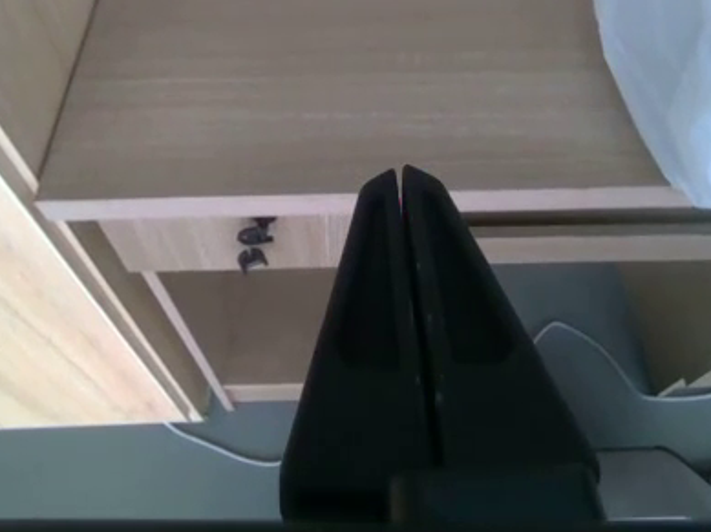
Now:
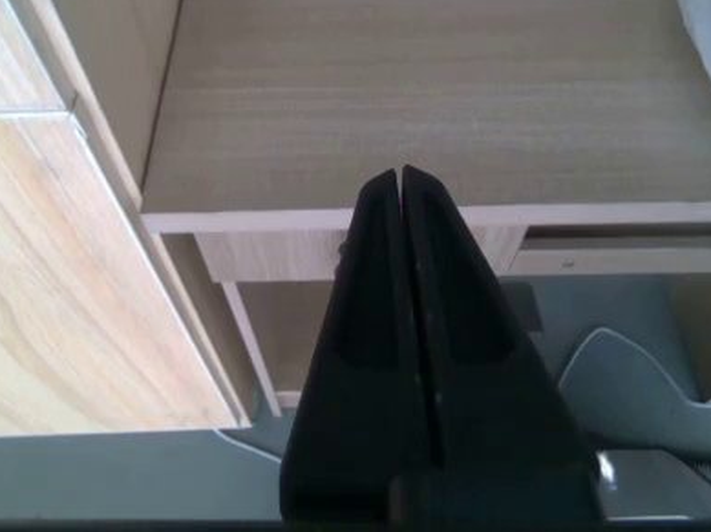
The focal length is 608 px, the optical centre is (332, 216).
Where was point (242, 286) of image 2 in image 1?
[162, 275]
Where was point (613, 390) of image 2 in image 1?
[563, 384]
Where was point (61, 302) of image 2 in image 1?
out of view
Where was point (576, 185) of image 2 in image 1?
[470, 174]
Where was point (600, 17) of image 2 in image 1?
[514, 10]
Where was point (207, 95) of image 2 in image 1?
[114, 86]
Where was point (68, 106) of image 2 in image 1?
out of view
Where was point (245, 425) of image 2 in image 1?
[195, 418]
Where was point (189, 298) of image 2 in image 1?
[109, 289]
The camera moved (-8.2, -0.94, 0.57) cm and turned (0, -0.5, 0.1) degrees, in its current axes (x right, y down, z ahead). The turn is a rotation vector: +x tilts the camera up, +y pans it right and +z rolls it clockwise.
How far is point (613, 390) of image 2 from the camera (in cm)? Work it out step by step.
Same point in image 1: (563, 384)
Lens distortion: small
With the camera's turn undone = (563, 384) rotated by (0, 0.5, -0.1) degrees = (569, 384)
Disparity in x = 569 − 613 = -44 px
Pixels from centre = 569 − 332 = 237 px
Depth = (focal length × move right − pixels from centre × move ahead) / disparity = (608 × (-8.2) − 237 × 0.57) / (-44) = (-4985.6 − 135.09) / (-44) = -5120.69 / (-44) = 116.4 cm
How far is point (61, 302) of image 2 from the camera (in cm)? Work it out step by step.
Same point in image 1: out of view, so can't triangulate
Depth ≈ 63.1 cm
